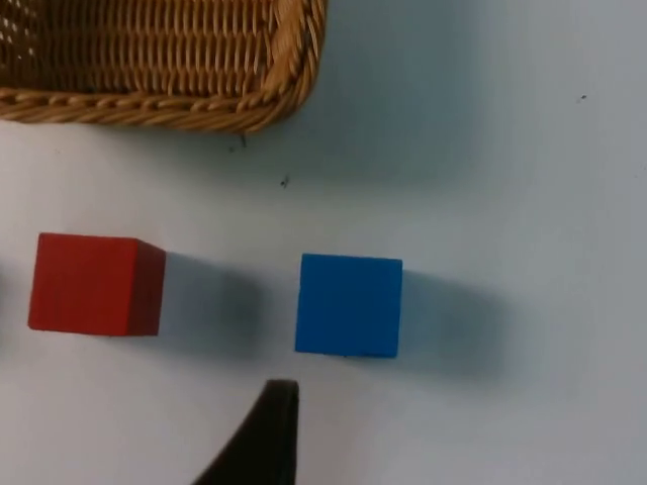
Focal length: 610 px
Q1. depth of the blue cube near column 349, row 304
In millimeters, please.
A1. about 303 millimetres

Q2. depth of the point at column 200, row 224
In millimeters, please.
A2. about 363 millimetres

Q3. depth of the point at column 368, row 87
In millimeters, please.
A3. about 372 millimetres

